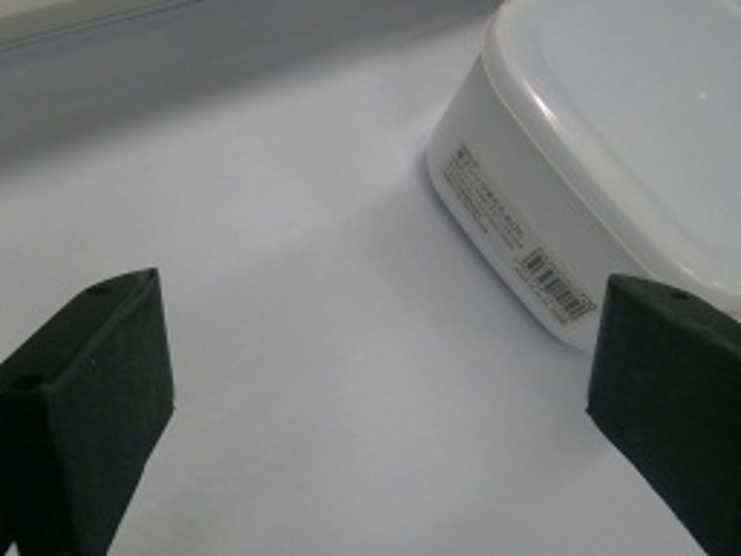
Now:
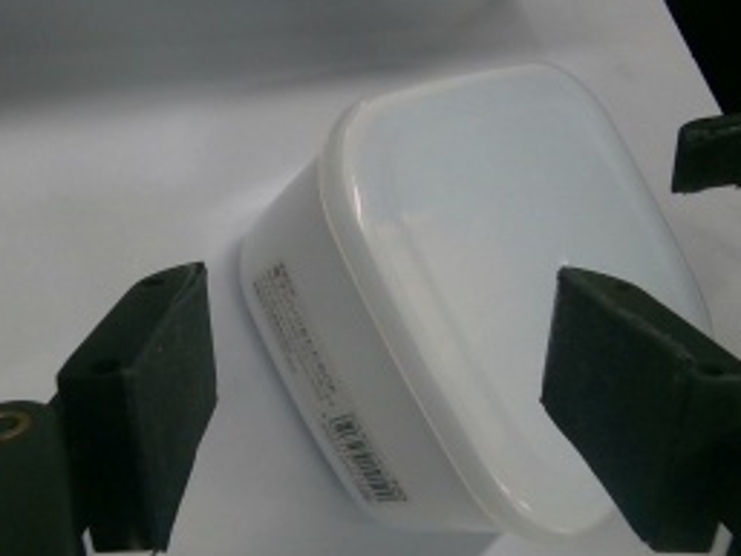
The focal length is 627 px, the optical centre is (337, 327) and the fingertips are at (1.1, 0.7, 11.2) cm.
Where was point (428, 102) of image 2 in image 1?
out of view
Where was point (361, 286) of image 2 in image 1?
[533, 133]
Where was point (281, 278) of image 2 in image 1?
[464, 157]
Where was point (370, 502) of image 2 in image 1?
[564, 323]
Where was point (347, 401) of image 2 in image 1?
[534, 239]
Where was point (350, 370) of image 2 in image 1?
[533, 211]
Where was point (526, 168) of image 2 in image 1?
[659, 27]
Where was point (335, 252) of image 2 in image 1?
[508, 114]
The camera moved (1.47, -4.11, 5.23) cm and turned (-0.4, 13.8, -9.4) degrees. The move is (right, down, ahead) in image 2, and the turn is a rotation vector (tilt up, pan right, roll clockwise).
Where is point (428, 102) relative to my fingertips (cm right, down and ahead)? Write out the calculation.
In image 1: out of view, so can't triangulate
Depth by eye ≈ 15.1 cm
Right of the camera = (x − centre x) × depth ÷ focal length = (428 − 337) × 15.1 ÷ 627 = 2.2 cm
Down from the camera = (y − centre y) × depth ÷ focal length = (102 − 327) × 15.1 ÷ 627 = -5.4 cm
Offset = (right, down, depth) − fingertips = (2.2, -5.4, 15.1) − (1.1, 0.7, 11.2) = (1.1, -6.1, 3.9) cm
Is that point where the fingertips would close? no
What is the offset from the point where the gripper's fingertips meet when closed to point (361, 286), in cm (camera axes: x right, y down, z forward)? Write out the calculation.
In image 1: (533, 133)
Lens distortion: small
Corrected for the turn = (533, 133) rotated by (0.4, -13.8, 9.4) degrees = (404, 159)
Parallax in y = 159 − 286 = -127 px
Pixels from centre = 159 − 327 = -168 px
Depth = (focal length × move down − pixels from centre × move ahead) ÷ parallax = (627 × (-4.11) − (-168) × 5.23) ÷ (-127) = (-2576.97 − (-878.64)) ÷ (-127) = -1698.33 ÷ (-127) = 13.4 cm
Right of the camera = (x − centre x) × depth ÷ focal length = (361 − 337) × 13.4 ÷ 627 = 0.5 cm
Down from the camera = (y − centre y) × depth ÷ focal length = (286 − 327) × 13.4 ÷ 627 = -0.9 cm
Offset = (right, down, depth) − fingertips = (0.5, -0.9, 13.4) − (1.1, 0.7, 11.2) = (-0.6, -1.6, 2.2) cm
Is that point where the fingertips would close? no
